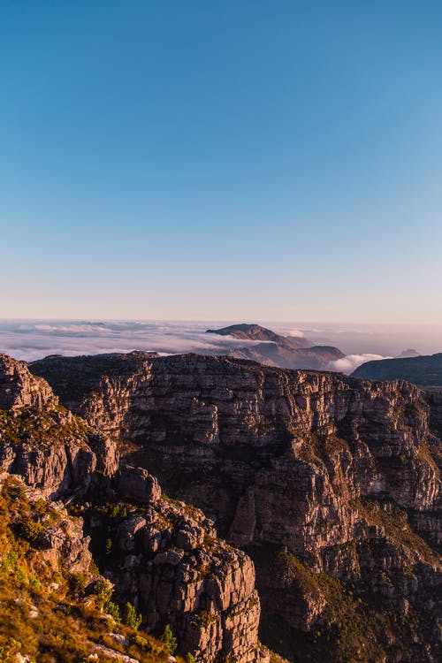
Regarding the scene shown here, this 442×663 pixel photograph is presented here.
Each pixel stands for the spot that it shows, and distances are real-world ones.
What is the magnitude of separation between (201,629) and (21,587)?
3254cm

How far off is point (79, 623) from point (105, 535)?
29277 mm

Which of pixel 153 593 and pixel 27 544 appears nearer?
pixel 27 544

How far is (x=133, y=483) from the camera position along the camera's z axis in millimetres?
79062

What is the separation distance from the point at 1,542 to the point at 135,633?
18.5 metres

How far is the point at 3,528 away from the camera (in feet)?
170

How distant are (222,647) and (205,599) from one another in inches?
311

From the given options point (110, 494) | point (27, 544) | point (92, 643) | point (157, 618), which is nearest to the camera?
point (92, 643)

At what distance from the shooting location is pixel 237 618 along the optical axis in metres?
67.4

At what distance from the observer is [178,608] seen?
63.0 metres

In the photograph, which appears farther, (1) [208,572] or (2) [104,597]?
(1) [208,572]

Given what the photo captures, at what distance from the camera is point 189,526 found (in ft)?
240

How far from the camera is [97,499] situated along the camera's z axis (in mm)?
76125

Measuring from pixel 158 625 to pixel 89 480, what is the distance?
26.8m

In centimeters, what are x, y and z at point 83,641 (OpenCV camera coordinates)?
(-1208, 2722, 3716)

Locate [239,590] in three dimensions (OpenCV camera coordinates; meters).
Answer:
(2.98, 42.53, 69.56)

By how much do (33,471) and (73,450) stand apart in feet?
28.1

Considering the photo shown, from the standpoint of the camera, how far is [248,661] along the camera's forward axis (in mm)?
67625

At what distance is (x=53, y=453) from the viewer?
7400 centimetres

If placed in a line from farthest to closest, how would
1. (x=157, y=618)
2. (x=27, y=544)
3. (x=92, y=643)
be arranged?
(x=157, y=618) → (x=27, y=544) → (x=92, y=643)

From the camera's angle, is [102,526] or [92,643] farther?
[102,526]

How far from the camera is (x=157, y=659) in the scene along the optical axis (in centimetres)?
4222

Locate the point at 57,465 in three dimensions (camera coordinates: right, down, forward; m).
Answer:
(-28.93, 23.63, 74.62)
